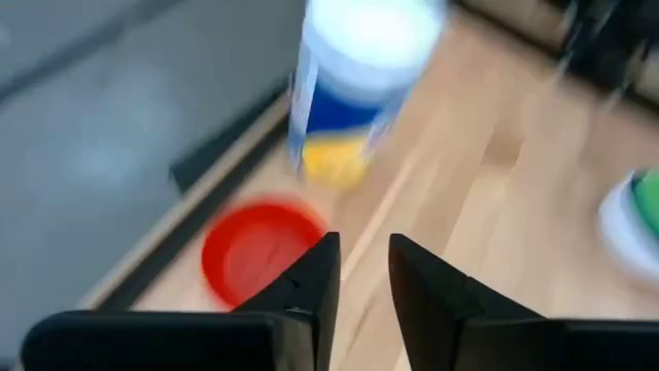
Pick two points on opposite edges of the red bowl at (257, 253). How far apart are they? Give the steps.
Physical size: about 14.0 cm
Edges: (204, 284), (302, 200)
Apparent size = sqrt((302 - 204)^2 + (284 - 200)^2) = 129 px
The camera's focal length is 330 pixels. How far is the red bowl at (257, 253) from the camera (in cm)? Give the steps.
Distance from the camera = focal length * physical size / apparent size = 330 * 14.0 / 129 = 35.8 cm
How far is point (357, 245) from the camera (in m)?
0.38
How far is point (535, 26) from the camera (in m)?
0.68
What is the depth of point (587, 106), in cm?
59.8
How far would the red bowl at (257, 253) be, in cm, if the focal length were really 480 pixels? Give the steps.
Distance from the camera = focal length * physical size / apparent size = 480 * 14.0 / 129 = 52.1 cm
